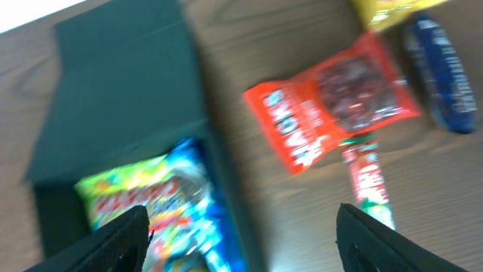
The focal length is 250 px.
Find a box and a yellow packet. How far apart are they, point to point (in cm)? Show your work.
Box: pixel (128, 104), depth ≈ 26.9 cm
Yellow packet: pixel (381, 12), depth ≈ 28.0 cm
Offset across the image ≈ 30.6 cm
Depth offset = 28.0 - 26.9 = 1.1 cm
Total distance = √(offset across the image² + depth offset²) = √(30.6² + 1.1²) = 30.6 cm
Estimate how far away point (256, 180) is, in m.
0.297
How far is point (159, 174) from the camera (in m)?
0.296
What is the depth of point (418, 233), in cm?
26.4
